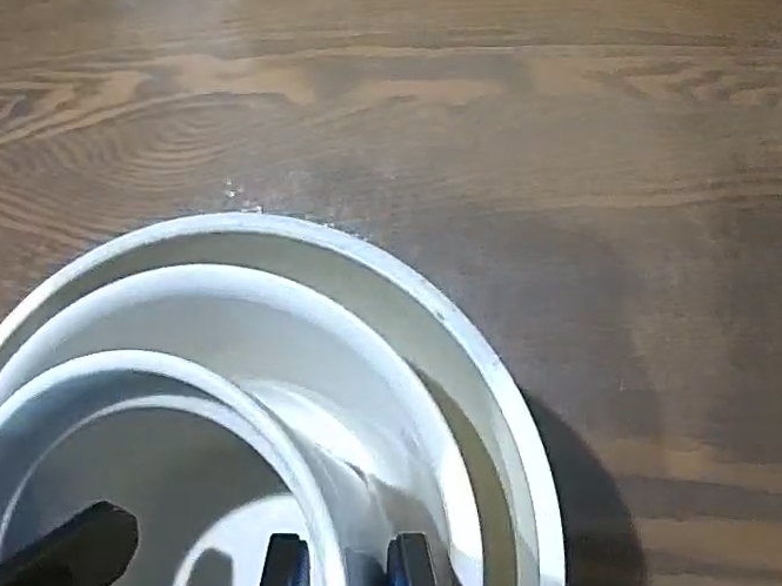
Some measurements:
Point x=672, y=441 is 0.0cm above the table.
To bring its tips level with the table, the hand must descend 4.5cm.
